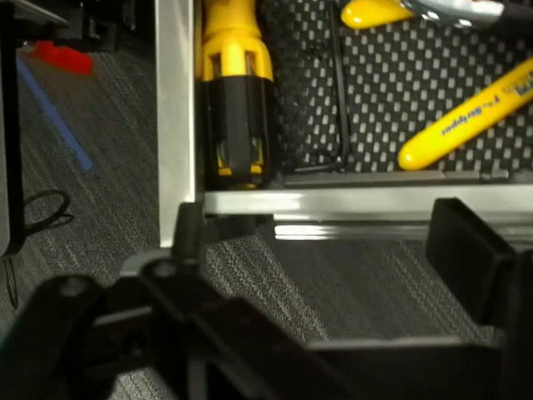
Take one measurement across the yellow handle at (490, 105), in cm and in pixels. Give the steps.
Real size: about 1.6 cm
Endpoints: (481, 90), (500, 120)
Size in the image = sqrt((500 - 481)^2 + (120 - 90)^2) = 36 px
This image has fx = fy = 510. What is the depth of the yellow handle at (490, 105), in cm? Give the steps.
Depth = focal length * real size / size in the image = 510 * 1.6 / 36 = 22.7 cm
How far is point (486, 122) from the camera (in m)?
0.226
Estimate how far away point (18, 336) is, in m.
0.090
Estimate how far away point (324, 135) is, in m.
0.257
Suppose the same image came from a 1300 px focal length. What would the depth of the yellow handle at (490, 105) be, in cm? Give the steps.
Depth = focal length * real size / size in the image = 1300 * 1.6 / 36 = 57.8 cm
